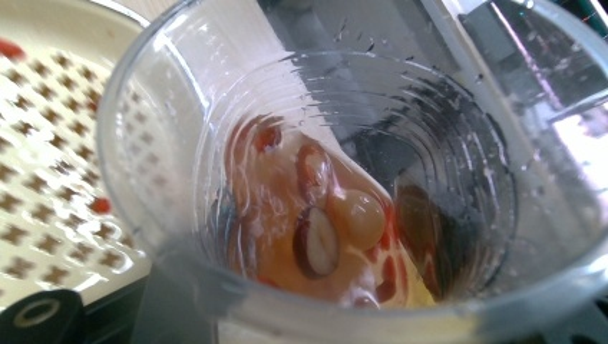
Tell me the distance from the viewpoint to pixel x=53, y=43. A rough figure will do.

0.15 m

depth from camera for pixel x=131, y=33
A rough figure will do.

0.16 m

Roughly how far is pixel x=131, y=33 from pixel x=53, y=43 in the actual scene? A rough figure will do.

0.03 m

